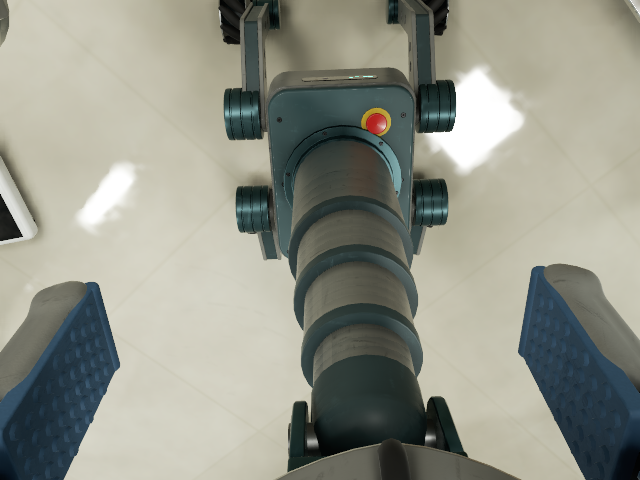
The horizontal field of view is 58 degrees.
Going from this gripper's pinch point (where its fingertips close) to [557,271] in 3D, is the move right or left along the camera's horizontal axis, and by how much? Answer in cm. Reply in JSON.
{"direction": "right", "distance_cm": 5.2}

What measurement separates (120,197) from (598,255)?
48.44 inches

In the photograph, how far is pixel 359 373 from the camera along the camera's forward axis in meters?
0.49

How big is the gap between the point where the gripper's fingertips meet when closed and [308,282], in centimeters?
50.7

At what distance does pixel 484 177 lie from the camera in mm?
1395

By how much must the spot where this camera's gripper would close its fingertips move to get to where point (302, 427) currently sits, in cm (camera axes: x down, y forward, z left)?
(13.0, 31.9, 1.3)

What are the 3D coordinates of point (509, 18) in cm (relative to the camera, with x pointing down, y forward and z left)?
(-46.7, 121.6, -40.0)

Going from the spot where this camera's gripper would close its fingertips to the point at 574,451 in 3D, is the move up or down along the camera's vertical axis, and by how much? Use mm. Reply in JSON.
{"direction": "down", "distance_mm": 23}

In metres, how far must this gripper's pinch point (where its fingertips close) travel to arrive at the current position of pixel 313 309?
0.46

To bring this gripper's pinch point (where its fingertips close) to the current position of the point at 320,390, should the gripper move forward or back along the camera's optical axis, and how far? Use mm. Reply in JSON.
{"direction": "forward", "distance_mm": 365}

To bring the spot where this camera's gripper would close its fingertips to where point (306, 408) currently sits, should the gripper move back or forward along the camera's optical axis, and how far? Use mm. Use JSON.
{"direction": "forward", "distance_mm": 346}

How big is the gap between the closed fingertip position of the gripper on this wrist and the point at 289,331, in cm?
151.0

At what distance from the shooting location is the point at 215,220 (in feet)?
4.75

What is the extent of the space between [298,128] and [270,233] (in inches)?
10.48

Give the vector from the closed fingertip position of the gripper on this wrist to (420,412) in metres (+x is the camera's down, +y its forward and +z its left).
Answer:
(0.125, 0.341, -0.084)

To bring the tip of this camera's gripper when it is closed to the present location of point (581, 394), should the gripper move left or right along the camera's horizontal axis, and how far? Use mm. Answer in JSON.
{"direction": "right", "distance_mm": 49}

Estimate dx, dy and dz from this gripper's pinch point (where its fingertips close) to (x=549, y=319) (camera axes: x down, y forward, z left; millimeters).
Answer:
(-1, -15, -49)

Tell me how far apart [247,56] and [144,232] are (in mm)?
652

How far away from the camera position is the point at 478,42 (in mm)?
1240

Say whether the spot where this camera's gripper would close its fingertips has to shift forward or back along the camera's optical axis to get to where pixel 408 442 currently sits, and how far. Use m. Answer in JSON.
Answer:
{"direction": "forward", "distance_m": 0.324}
